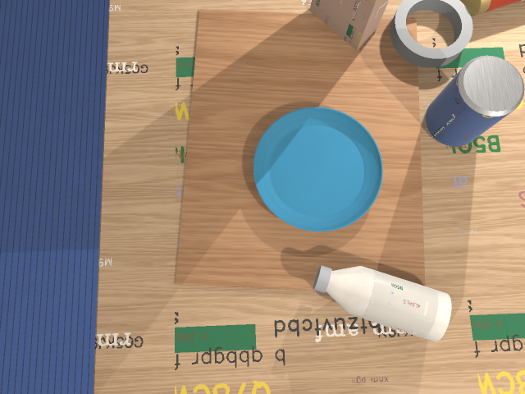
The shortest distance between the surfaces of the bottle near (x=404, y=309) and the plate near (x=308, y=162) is 1.7 inches.
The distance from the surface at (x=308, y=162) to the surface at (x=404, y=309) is 8.4 inches.
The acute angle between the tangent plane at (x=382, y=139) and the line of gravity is 90°.
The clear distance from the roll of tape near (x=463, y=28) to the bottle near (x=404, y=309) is 11.5 inches.
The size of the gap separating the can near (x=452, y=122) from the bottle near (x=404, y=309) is 7.5 inches.
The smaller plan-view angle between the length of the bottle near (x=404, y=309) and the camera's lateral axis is 18°.
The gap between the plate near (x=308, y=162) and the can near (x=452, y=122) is 3.1 inches.
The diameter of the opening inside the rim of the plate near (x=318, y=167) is 6.4 inches.
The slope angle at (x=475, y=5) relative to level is 90°.
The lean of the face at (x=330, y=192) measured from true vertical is 90°.
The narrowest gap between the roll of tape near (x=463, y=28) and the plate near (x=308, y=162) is 4.8 inches.
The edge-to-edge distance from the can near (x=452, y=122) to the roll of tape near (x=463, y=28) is 1.7 inches.
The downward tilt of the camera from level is 77°.
